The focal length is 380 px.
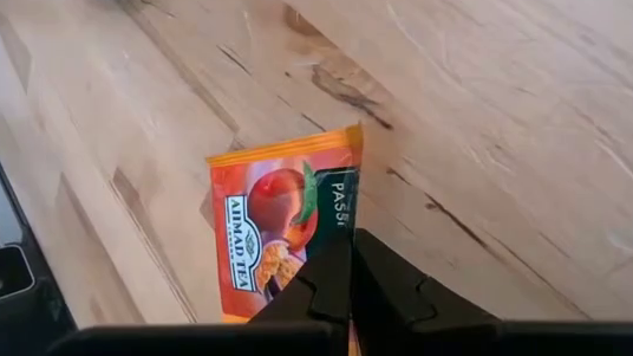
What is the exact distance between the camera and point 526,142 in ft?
0.265

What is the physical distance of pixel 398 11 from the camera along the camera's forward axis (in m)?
0.094

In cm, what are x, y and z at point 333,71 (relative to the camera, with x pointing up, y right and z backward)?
(3.0, 0.5, -10.8)

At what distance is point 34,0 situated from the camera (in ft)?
0.781

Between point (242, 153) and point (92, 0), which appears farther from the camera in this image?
point (92, 0)

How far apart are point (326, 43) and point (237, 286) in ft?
0.284

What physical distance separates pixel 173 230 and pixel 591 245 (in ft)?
0.504

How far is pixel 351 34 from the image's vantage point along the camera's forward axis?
10.3 cm

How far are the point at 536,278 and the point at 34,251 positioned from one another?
0.340 metres

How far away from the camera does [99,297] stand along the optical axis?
0.236 meters

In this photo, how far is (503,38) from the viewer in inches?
3.17

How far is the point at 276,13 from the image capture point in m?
0.118

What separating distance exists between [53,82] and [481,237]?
0.260 m

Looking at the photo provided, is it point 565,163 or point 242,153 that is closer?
point 565,163

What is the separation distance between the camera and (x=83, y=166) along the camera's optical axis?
0.225 meters

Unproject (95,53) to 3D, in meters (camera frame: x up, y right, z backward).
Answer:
(0.064, -0.115, -0.196)

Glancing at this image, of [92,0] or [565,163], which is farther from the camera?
[92,0]

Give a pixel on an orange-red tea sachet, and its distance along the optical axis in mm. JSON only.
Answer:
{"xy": [269, 218], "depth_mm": 123}
